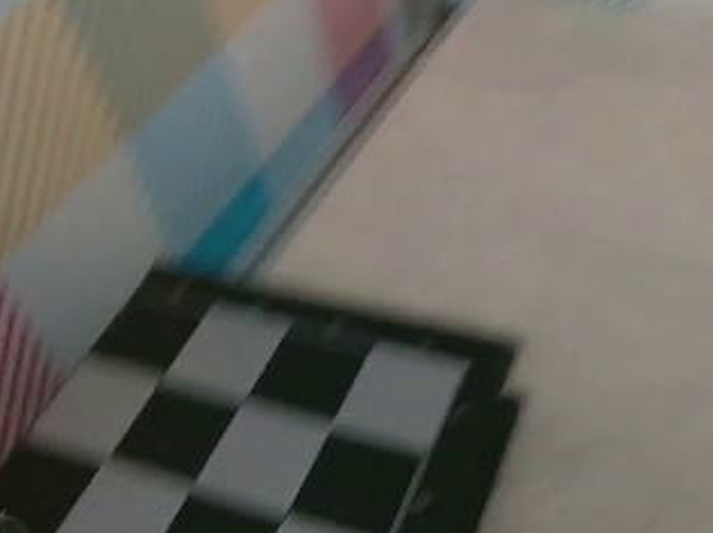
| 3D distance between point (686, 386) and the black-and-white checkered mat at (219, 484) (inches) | 7.9 |
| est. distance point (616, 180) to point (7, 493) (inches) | 12.8 |
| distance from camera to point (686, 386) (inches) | 14.9 |
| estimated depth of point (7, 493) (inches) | 14.1 |
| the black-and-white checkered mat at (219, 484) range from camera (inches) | 13.5 |
